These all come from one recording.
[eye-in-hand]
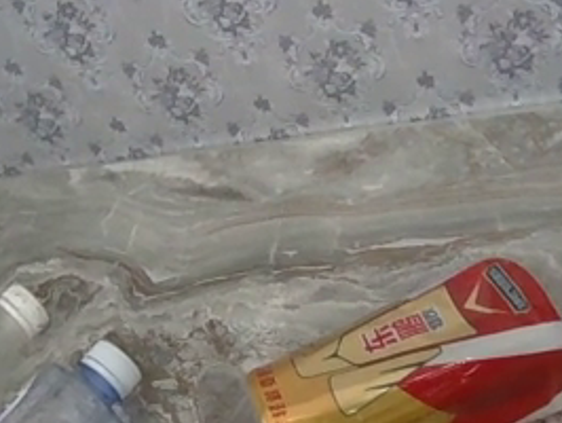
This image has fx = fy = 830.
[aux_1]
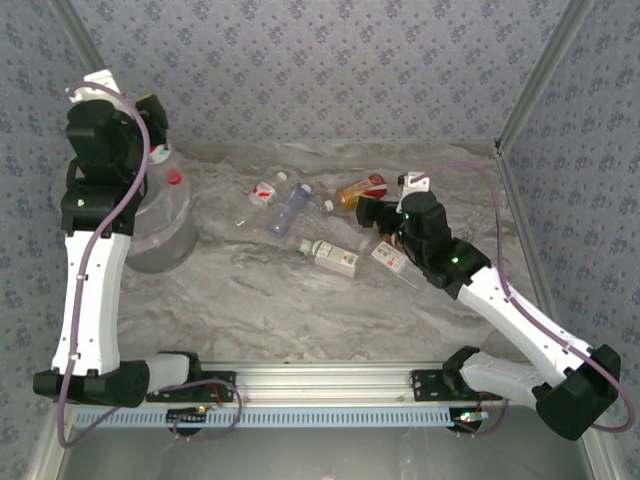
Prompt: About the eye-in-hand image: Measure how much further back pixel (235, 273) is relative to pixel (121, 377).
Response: About 8.4 cm.

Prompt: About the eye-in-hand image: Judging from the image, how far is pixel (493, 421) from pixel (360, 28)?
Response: About 28.8 cm.

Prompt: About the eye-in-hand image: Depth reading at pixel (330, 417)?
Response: About 35.3 cm.

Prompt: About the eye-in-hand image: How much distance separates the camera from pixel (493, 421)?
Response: About 37.1 cm.

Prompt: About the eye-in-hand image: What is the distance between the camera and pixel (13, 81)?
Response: About 62.2 cm.

